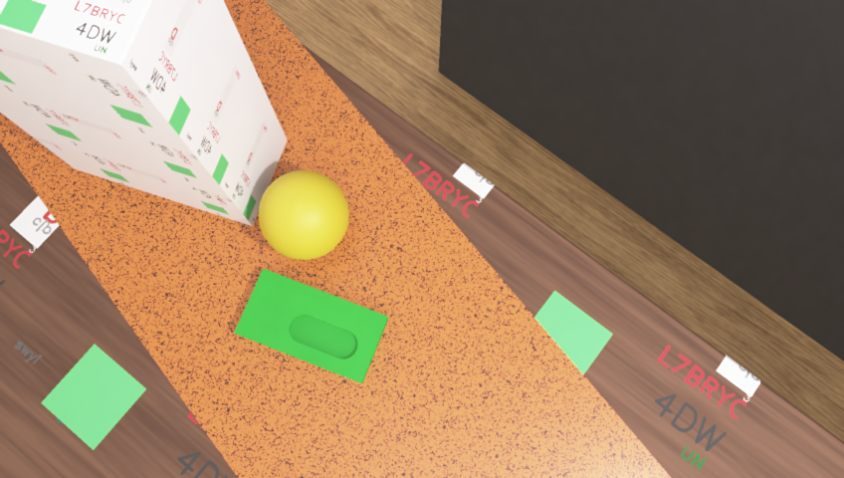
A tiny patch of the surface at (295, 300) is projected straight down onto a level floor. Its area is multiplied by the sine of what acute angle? 90 deg
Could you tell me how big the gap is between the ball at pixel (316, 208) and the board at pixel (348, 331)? 15 millimeters
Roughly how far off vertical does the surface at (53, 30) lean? 90 deg
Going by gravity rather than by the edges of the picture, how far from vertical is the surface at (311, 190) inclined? 67 deg
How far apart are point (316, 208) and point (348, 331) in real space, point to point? 83 millimeters
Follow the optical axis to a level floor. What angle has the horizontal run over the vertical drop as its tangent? 15 deg
